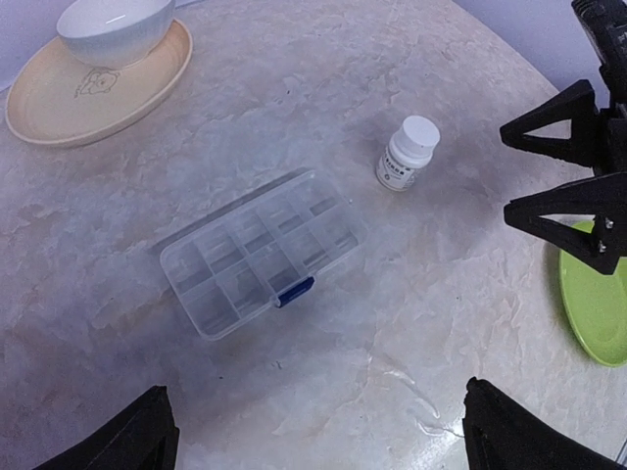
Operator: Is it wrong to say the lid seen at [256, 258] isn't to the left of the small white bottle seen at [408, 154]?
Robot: Yes.
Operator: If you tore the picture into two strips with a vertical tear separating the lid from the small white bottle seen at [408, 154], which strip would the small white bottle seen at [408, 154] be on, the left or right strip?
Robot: Right.
